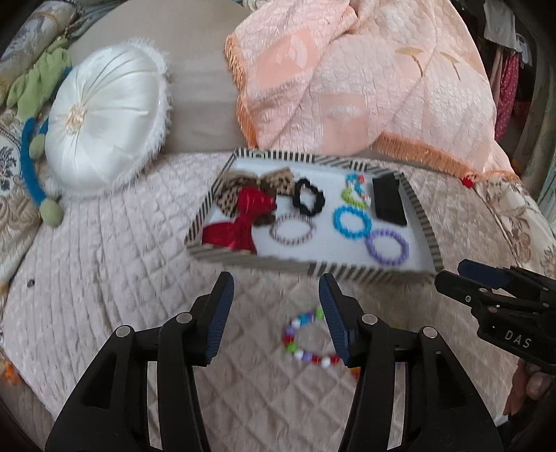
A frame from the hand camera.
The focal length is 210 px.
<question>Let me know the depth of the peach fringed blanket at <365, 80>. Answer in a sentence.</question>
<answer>The depth at the peach fringed blanket at <365, 80> is 33.6 cm.</answer>
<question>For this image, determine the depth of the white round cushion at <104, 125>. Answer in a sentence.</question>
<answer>Judging by eye, the white round cushion at <104, 125> is 27.7 cm from the camera.</answer>
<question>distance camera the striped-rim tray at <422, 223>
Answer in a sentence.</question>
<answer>The striped-rim tray at <422, 223> is at a depth of 28.0 cm.</answer>
